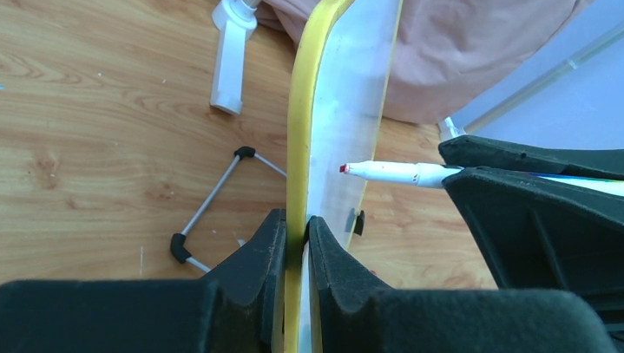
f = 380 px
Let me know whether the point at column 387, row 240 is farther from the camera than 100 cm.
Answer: No.
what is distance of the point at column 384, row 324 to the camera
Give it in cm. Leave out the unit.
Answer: 3.3
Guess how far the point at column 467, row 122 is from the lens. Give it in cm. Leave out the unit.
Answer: 81.3
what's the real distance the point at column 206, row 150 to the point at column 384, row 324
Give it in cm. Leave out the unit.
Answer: 36.7
